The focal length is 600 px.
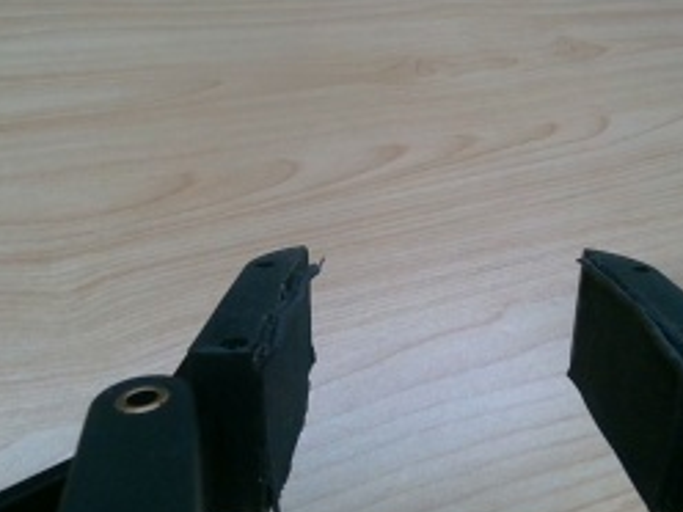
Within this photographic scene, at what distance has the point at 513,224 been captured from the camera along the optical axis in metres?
0.24

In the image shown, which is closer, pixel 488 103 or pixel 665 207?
pixel 665 207

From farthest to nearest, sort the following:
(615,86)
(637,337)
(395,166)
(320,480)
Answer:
(615,86) > (395,166) > (320,480) > (637,337)

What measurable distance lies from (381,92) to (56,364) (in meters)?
0.19

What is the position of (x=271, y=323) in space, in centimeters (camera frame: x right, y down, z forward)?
(-0.9, 0.9, 8.0)

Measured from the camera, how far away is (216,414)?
7.4 centimetres

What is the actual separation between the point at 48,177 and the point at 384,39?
187mm

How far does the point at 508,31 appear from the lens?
1.155 ft

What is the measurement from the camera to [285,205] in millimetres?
239

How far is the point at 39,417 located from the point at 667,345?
0.17 m

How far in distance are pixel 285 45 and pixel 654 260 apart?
0.680ft

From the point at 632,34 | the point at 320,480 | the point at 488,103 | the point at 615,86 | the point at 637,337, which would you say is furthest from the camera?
the point at 632,34

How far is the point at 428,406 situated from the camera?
0.19 m

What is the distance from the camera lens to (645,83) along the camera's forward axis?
33.2 centimetres

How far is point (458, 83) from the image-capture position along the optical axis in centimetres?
30.9

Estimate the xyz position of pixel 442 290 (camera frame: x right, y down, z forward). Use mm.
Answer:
(37, 13, 219)

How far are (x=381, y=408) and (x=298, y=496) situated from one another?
0.121 feet

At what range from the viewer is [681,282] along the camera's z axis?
0.23 m

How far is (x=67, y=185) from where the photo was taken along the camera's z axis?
23.4 cm

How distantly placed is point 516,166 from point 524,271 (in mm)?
63

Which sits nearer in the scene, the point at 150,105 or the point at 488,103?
the point at 150,105

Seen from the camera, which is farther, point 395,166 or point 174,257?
point 395,166

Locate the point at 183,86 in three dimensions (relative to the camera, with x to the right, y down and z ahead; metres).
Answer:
(-0.072, -0.078, 0.281)
